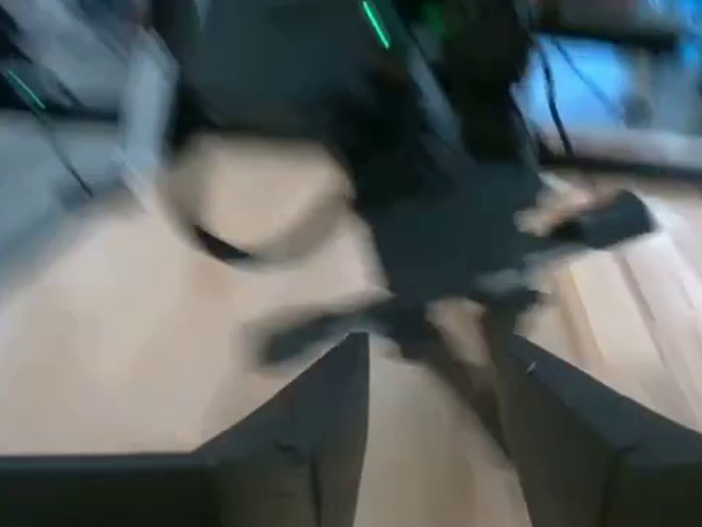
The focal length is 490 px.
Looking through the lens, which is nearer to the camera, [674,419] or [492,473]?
[492,473]

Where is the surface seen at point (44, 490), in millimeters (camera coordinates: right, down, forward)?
(-22, 16, 36)

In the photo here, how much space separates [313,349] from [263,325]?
0.133 metres

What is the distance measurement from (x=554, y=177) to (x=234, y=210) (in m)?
0.359

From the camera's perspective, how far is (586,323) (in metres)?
0.342

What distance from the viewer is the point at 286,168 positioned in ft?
1.796

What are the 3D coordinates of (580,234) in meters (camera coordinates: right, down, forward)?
(0.097, -0.012, 0.199)

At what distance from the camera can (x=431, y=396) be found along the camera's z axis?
28.5 centimetres

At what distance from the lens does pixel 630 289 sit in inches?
14.89

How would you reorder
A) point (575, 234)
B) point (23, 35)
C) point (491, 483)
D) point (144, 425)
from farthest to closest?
1. point (23, 35)
2. point (144, 425)
3. point (491, 483)
4. point (575, 234)

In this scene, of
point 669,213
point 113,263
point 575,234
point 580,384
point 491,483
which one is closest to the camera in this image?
point 580,384

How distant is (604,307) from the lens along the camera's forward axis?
0.357 meters

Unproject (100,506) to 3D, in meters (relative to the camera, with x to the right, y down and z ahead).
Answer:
(-0.018, 0.018, 0.037)

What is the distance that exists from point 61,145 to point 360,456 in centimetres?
62.0

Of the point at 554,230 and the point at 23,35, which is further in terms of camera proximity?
the point at 23,35

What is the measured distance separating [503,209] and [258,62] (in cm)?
9.7

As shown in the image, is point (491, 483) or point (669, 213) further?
point (669, 213)

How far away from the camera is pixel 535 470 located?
8.1 cm

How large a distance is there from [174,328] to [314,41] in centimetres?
23.6

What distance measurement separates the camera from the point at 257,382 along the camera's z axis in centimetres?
29.3

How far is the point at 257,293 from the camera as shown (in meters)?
0.363

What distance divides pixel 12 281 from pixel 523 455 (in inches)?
15.49

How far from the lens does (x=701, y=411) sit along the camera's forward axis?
0.908 feet
